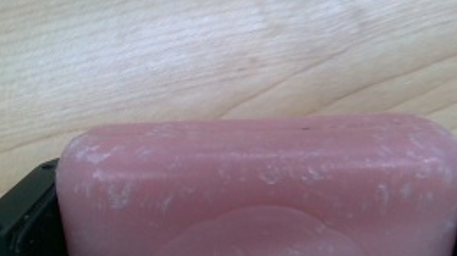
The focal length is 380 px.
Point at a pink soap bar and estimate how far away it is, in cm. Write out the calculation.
Position in the image: (261, 230)
Endpoints: (69, 249), (454, 235)
Apparent size = sqrt((454 - 69)**2 + (249 - 235)**2) = 385 px
Physical size ~ 7.6 cm
Depth = focal length * physical size / apparent size = 380 * 7.6 / 385 = 7.5 cm
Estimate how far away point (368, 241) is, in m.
0.071
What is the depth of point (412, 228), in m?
0.070
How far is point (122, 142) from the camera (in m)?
0.071
